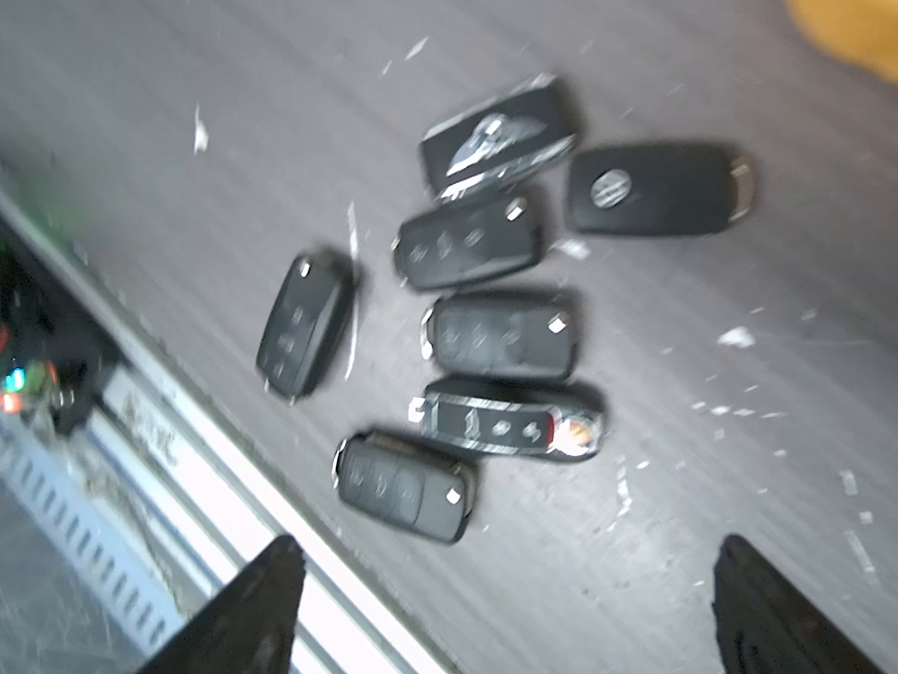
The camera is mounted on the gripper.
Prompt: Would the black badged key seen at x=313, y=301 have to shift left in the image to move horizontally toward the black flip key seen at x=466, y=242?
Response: no

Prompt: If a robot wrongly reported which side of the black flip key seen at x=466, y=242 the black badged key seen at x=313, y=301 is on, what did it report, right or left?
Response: right

